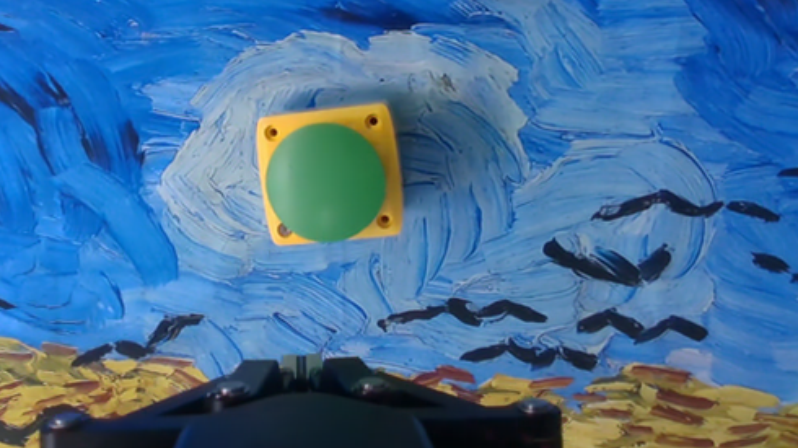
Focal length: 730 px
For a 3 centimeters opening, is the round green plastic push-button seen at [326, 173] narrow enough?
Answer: no
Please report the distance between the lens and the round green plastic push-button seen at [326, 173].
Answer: around 14.0 inches
